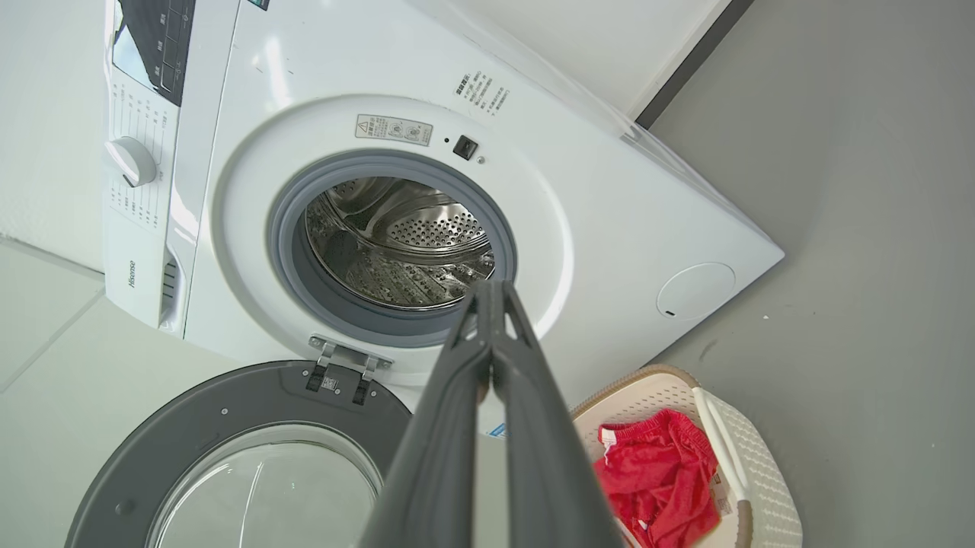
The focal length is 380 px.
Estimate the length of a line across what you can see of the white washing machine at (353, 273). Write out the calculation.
True size: about 94.3 cm
Opposite edges: (106, 273), (762, 273)
Size in the image = 762 - 106 = 656 px
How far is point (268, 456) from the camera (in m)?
0.516
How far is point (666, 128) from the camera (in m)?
0.917
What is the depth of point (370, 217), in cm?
91.0
